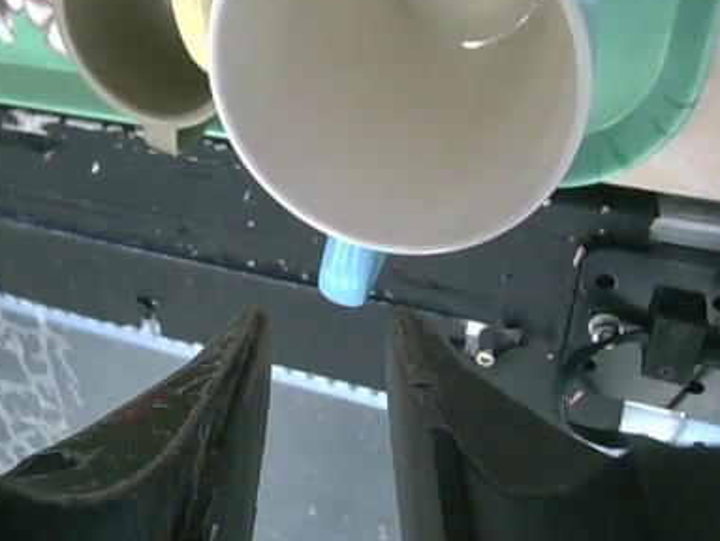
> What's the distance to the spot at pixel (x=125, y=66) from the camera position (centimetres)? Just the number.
24.3
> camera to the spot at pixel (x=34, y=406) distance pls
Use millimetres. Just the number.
460
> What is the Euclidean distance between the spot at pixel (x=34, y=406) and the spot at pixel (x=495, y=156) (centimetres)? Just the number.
38.7
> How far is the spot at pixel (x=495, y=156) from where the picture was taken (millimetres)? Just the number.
173
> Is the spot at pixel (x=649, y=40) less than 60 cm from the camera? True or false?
true
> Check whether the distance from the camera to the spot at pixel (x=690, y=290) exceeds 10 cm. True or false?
true
